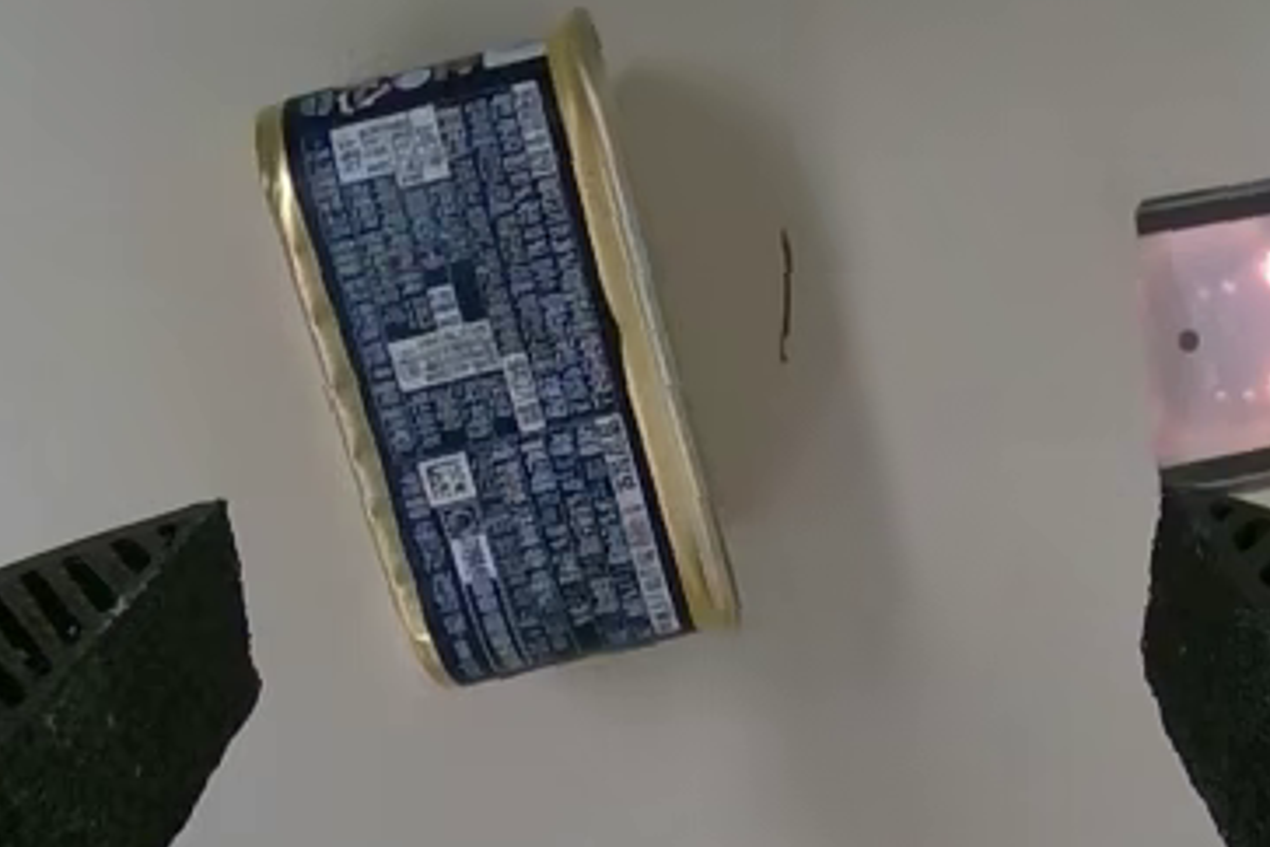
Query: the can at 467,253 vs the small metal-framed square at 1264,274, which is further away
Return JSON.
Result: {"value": "small metal-framed square"}
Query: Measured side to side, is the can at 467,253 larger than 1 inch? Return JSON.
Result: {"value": true}
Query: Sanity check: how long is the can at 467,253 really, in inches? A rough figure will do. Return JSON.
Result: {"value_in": 4}
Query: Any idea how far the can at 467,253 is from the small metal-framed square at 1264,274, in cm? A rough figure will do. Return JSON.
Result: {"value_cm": 16}
